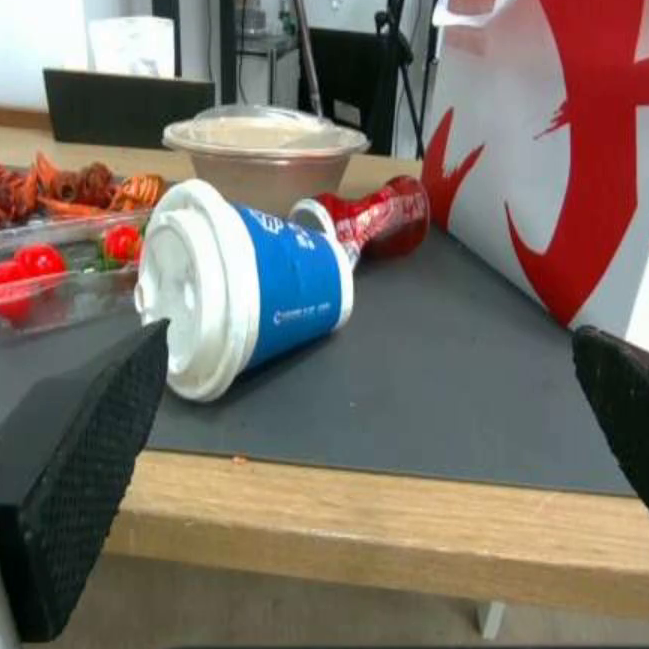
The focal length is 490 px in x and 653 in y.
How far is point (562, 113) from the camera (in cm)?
35.9
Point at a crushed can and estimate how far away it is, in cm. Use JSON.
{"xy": [376, 215], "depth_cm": 41.1}
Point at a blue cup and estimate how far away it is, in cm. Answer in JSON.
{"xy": [247, 283], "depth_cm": 24.1}
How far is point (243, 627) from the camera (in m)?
1.046
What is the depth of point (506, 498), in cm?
23.6
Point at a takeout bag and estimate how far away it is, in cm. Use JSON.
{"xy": [646, 154], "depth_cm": 30.7}
